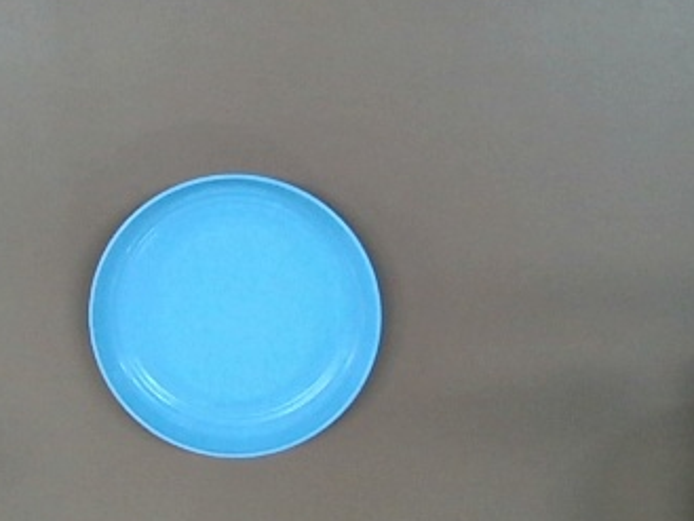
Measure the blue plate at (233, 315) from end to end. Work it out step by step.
Real size ≈ 20.3 cm
Edge pixels: (87, 317), (382, 317)
Size in the image = 382 - 87 = 295 px
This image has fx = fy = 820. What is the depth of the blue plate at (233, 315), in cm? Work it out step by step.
Depth = focal length · real size / size in the image = 820 · 20.3 / 295 = 56.4 cm
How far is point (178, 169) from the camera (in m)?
0.562
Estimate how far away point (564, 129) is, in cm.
55.2
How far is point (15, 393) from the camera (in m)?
0.596
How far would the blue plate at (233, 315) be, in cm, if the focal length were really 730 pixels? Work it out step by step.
Depth = focal length · real size / size in the image = 730 · 20.3 / 295 = 50.2 cm
